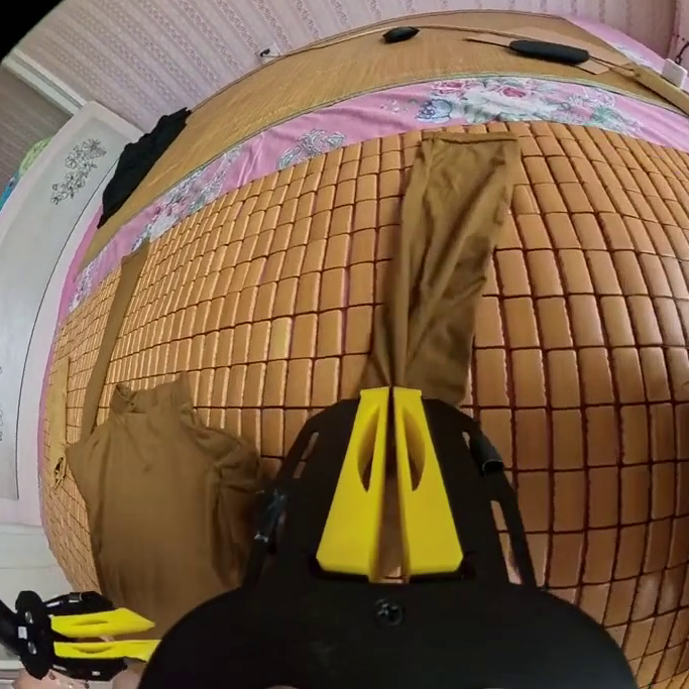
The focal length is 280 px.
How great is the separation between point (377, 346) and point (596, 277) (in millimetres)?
158

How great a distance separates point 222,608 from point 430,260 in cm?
20.9

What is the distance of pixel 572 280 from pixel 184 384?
342mm

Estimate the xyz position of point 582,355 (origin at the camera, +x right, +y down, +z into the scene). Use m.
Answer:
(0.139, 0.001, 0.129)

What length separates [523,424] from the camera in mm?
134

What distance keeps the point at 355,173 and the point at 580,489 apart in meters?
0.321

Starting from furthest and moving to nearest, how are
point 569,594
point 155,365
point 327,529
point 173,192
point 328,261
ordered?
point 173,192
point 155,365
point 328,261
point 569,594
point 327,529

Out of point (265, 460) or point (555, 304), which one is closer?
point (555, 304)

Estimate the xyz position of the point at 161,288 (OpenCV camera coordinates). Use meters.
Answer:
(-0.258, -0.086, 0.361)

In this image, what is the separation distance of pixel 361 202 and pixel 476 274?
0.128 metres

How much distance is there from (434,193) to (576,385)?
0.184 m

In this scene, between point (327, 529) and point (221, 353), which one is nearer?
point (327, 529)

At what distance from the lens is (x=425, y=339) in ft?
0.579

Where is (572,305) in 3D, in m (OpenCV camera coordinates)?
(0.141, -0.031, 0.141)

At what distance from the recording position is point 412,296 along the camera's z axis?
0.626 feet

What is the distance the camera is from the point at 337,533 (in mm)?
58

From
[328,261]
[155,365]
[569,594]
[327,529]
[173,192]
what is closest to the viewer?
[327,529]

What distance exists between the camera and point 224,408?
0.754 ft

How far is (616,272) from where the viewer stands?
13.2cm

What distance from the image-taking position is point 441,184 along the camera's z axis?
0.708 ft

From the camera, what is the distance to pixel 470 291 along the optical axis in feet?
0.570

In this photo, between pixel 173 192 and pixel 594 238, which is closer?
pixel 594 238

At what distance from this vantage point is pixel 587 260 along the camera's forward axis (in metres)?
0.144
